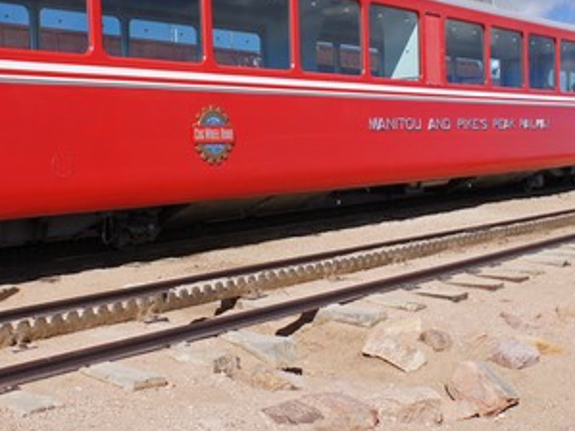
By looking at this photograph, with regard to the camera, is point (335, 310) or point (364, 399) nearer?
point (364, 399)

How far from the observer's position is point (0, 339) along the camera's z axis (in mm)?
5158

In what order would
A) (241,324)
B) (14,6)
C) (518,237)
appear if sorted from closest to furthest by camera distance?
(241,324) < (14,6) < (518,237)

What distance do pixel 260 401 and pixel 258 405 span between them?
7 cm

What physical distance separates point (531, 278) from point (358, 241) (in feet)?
9.14

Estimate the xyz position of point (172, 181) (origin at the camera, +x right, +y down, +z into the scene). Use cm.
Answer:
(-107, -31, 798)

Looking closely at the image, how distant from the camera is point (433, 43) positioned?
37.6 feet

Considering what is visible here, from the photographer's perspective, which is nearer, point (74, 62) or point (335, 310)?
point (335, 310)

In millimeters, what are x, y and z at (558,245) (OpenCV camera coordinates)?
(2880, 317, 9391)

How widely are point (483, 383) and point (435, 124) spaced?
762 centimetres

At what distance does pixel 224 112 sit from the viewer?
8445 millimetres

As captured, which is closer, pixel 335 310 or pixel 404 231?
pixel 335 310

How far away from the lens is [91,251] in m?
9.12

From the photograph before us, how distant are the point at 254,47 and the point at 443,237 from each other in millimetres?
2811

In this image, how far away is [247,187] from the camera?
28.8 feet

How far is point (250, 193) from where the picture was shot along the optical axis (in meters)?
8.90

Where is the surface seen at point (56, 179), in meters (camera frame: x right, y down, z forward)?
(-1.88, -0.29, 7.02)

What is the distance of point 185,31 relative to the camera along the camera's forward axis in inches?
319

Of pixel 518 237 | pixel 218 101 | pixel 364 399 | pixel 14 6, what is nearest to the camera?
pixel 364 399

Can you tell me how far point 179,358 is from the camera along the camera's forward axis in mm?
4812

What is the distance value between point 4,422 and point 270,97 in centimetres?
566

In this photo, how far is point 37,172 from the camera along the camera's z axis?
22.5ft

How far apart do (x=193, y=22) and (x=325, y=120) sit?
2.14 m
